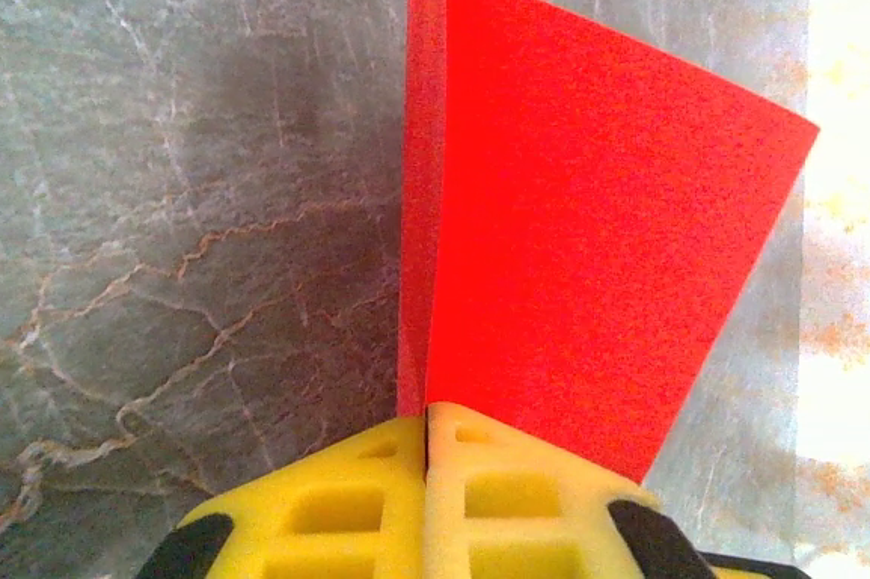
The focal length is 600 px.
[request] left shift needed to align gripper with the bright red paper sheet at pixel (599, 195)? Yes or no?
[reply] no
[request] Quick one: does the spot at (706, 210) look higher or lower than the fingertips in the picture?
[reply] higher
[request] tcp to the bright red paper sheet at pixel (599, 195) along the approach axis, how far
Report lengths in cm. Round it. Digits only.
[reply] 3
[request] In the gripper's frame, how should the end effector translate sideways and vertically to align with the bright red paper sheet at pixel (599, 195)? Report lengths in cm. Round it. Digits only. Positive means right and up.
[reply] (3, 3)
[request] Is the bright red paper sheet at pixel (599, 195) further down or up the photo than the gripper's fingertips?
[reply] up
